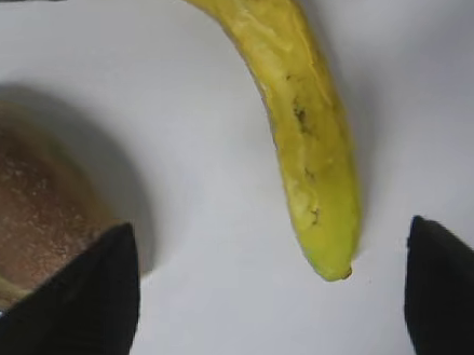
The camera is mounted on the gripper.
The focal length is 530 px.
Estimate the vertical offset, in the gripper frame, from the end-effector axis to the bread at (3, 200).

Down 1.3 inches.

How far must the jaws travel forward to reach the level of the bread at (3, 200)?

~3.4 inches.

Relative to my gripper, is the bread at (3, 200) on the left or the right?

Left.

